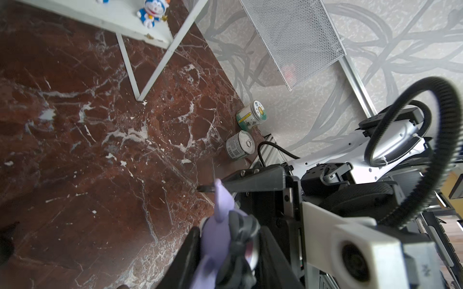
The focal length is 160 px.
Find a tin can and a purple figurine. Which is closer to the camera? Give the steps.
Tin can: at (240, 145), depth ≈ 47.7 cm
Purple figurine: at (227, 265), depth ≈ 6.7 cm
Compare the depths: 6.7 < 47.7
Closer: purple figurine
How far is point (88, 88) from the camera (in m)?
0.305
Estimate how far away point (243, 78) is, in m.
0.737
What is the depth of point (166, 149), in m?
0.375
